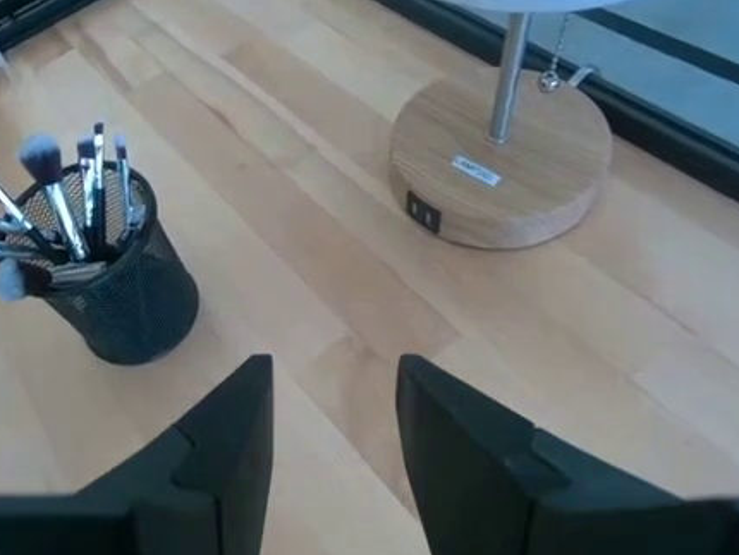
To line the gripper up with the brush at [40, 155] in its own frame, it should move 0.135 metres to the left and 0.022 metres up.
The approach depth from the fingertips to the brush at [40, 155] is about 0.191 metres.
